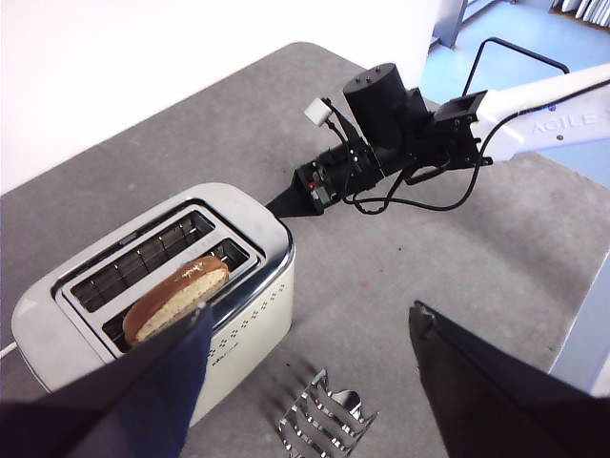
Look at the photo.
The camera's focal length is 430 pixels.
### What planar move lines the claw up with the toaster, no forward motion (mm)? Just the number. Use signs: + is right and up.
-209, -135

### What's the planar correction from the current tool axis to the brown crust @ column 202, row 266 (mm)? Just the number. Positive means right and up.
-97, -92

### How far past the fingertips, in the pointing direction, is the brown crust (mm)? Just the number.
231

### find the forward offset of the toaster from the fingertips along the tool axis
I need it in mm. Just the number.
205

